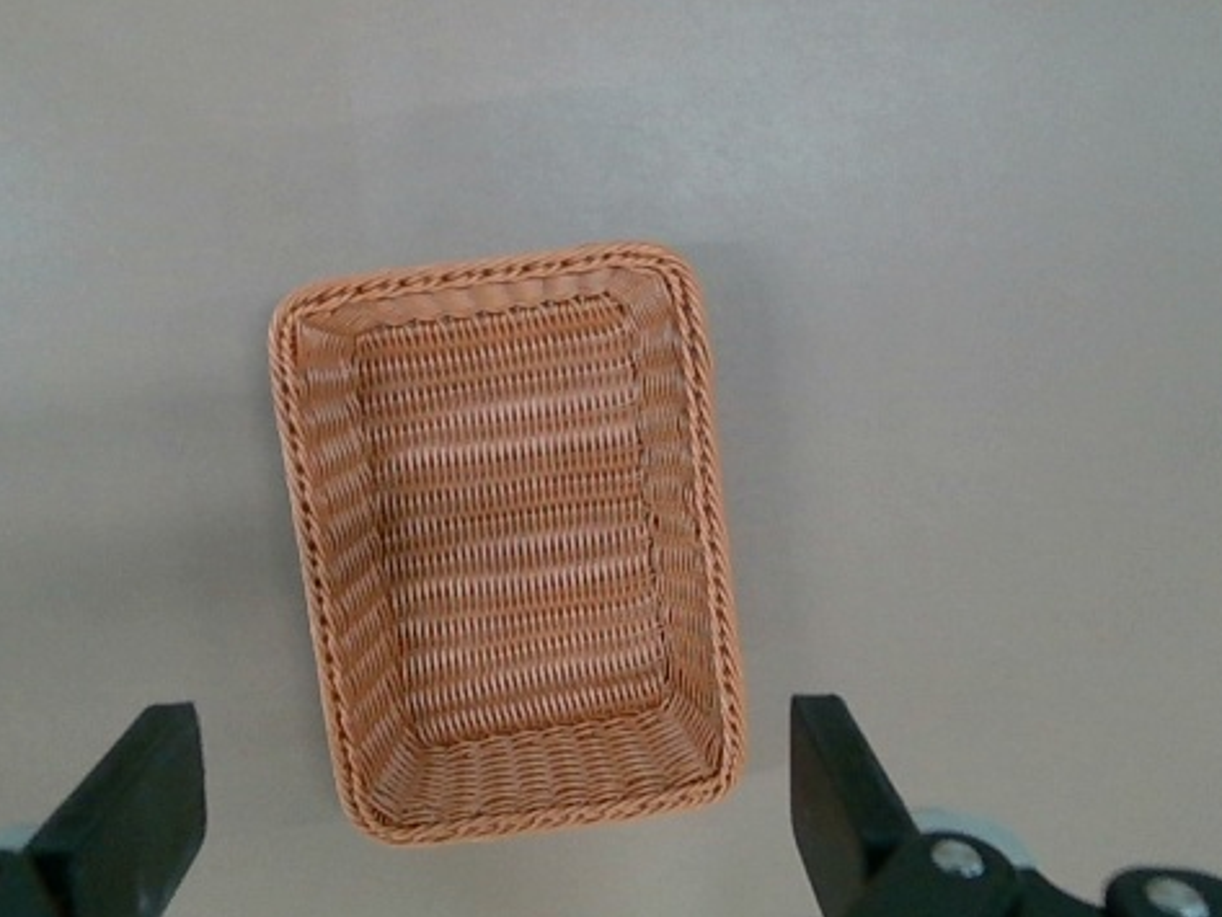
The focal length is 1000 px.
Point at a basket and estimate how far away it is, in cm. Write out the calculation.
Position in the image: (497, 424)
Endpoints: (477, 263), (549, 827)
Span in the image = sqrt((549 - 477)^2 + (827 - 263)^2) = 569 px
Actual span: about 33.9 cm
Distance from the camera = focal length * actual span / span in the image = 1000 * 33.9 / 569 = 59.6 cm
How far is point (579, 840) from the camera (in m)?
0.659
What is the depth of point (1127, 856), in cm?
66.5
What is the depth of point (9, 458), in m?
0.625
